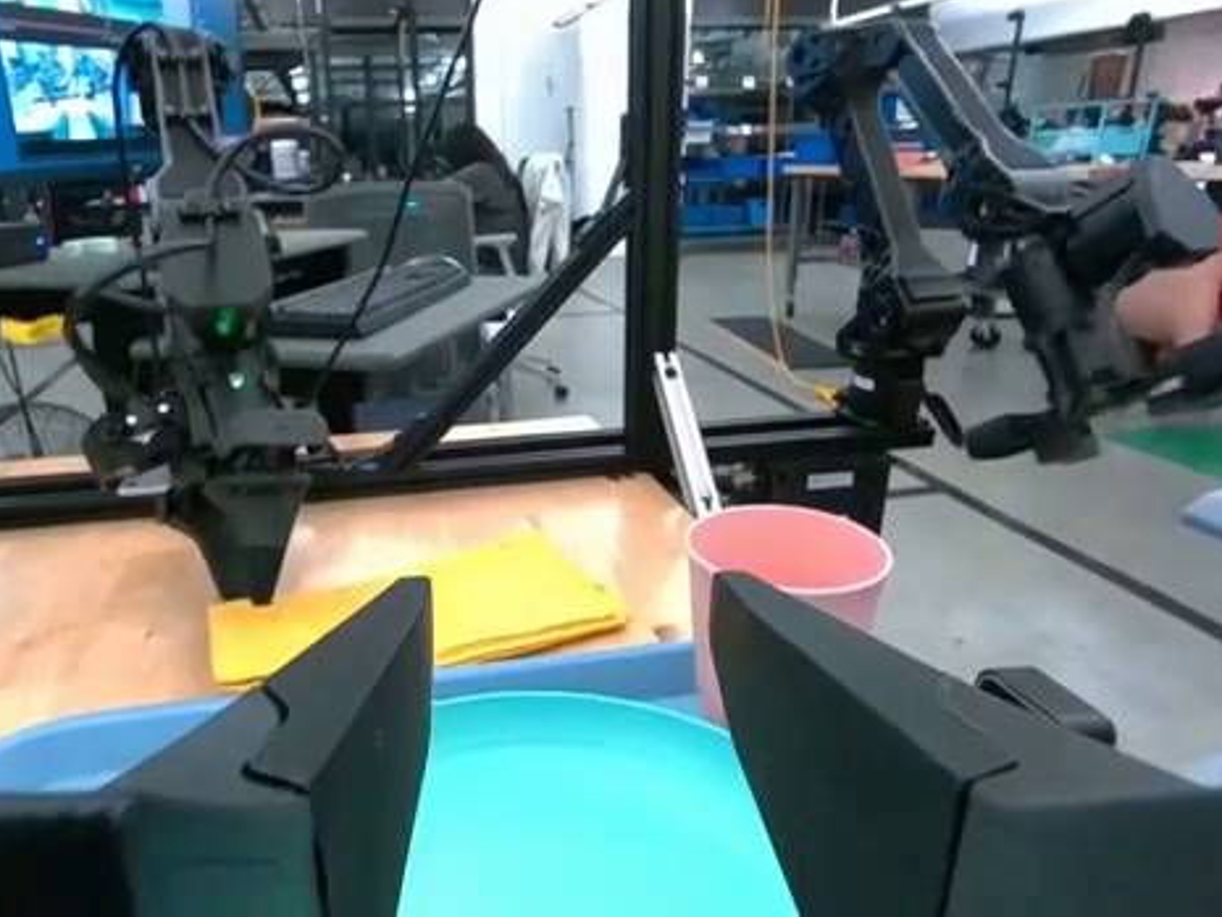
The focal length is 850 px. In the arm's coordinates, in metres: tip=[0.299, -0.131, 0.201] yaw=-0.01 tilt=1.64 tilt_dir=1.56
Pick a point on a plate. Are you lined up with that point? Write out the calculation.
Plate: at (558, 786)
Where the gripper would land if it went straight down: below the image
Offset right in the image: about 0.021 m
Offset up in the image: about 0.211 m
Image right, in the arm's axes = (cos(yaw), sin(yaw)) = (cos(-0.01), sin(-0.01)) = (1.000, -0.010)
Image up, in the arm's axes = (-sin(yaw), cos(yaw)) = (0.010, 1.000)
Move = offset right * image right + offset up * image up = 0.021 * (1.000, -0.010) + 0.211 * (0.010, 1.000) = (0.023, 0.211) m
New position = tip + move = (0.299, -0.131) + (0.023, 0.211) = (0.322, 0.080) m
Distance to move = sqrt(0.023^2 + 0.211^2) = 0.212 m
Lined up (within 0.02 m)? 0.212 >= 0.02, so no
